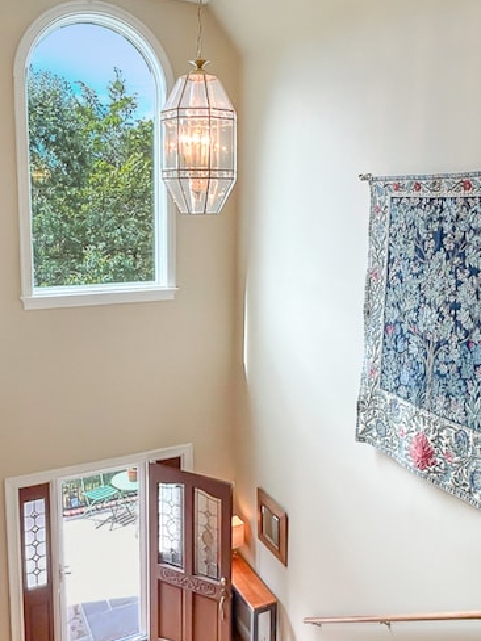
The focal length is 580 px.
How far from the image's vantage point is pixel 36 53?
13.7 ft

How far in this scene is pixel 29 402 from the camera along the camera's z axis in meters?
4.52

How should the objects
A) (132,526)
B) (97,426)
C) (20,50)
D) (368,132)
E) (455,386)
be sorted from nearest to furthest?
(455,386) → (368,132) → (20,50) → (97,426) → (132,526)

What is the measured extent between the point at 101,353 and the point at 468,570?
300 centimetres

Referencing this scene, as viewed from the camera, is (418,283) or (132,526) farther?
(132,526)

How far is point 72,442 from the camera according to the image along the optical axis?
4741 millimetres

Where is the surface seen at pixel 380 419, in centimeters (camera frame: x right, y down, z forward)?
(79, 55, 337)

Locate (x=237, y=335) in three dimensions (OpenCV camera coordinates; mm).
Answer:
(-33, 125, 5240)

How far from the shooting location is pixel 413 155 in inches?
120

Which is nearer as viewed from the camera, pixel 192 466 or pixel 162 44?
pixel 162 44

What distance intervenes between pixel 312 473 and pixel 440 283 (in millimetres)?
1898

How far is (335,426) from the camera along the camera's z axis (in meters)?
3.88

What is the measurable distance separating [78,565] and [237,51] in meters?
5.22

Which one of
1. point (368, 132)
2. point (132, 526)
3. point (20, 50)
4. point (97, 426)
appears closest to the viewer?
point (368, 132)

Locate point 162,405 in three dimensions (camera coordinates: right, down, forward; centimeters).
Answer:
(-68, 72, 508)

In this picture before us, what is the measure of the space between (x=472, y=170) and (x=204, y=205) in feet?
4.17

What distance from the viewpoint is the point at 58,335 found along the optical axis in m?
4.52

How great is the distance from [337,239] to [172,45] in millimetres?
2204

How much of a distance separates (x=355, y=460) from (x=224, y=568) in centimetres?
194

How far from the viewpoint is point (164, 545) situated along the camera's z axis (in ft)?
17.5

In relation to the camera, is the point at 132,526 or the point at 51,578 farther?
the point at 132,526

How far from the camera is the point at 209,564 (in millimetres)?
5092

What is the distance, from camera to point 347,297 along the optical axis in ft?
12.0
